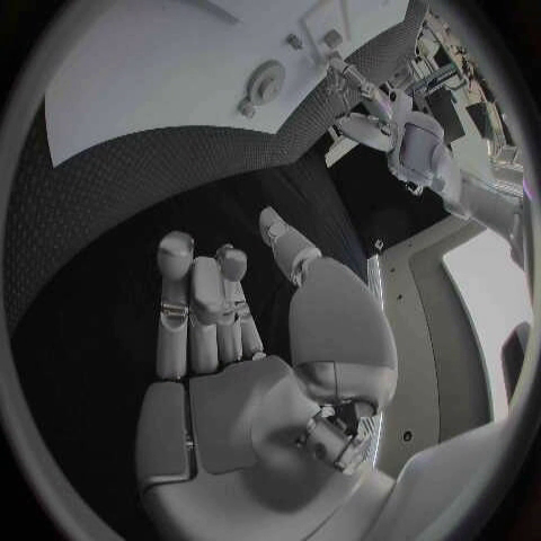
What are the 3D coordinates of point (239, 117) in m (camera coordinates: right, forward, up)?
(-0.043, 0.198, 0.196)

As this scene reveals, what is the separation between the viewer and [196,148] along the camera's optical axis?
0.195m

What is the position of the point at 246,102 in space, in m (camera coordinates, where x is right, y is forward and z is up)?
(-0.028, 0.166, 0.191)

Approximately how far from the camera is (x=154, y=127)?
0.371ft

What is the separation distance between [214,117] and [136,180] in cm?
12.7

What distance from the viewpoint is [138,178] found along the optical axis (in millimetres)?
147

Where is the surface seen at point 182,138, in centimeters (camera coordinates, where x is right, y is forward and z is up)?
(-11.2, 15.7, 14.1)

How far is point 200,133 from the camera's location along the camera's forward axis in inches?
6.86

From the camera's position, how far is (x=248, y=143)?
0.964 feet

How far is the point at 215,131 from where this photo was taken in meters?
0.193

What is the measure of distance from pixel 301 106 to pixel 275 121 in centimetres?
8.2

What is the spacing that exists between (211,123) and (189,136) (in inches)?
1.34

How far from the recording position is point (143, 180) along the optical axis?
158 mm

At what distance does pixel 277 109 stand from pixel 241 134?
3.31 inches

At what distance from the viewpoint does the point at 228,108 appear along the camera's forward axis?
0.165 meters

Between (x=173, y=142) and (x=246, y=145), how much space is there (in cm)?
18.4

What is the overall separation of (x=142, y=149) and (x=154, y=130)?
0.024m

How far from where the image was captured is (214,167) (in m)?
0.278
